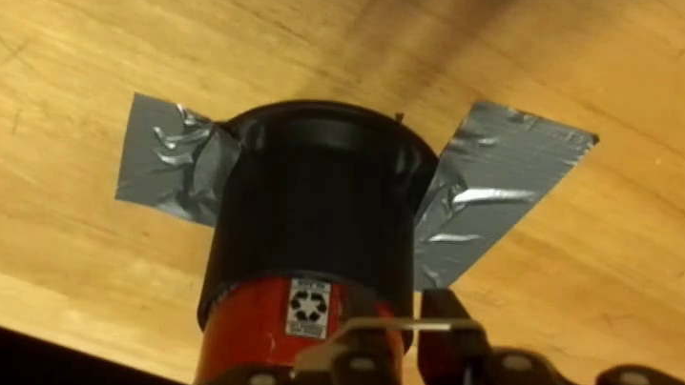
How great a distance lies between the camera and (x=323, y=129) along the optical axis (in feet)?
0.832

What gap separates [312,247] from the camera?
227 mm

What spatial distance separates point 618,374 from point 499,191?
16.4 cm

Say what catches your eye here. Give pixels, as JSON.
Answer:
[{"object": "pale rubber band", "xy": [404, 324]}]

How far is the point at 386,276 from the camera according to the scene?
0.234 meters

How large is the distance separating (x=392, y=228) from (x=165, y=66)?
9.8cm

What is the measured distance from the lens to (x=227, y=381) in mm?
115

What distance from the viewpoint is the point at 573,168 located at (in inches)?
10.85

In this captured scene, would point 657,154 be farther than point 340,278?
Yes

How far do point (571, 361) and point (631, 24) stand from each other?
23.0cm

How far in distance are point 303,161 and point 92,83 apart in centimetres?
8.4

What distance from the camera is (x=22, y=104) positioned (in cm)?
26.3

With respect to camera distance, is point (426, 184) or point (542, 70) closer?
point (542, 70)

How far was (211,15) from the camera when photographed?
228 mm

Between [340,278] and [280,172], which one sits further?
[280,172]

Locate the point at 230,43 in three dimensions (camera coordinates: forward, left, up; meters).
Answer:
(0.236, 0.038, 0.050)

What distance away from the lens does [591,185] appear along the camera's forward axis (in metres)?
0.283

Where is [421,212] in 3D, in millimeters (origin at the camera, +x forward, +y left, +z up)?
(296, -32, -9)
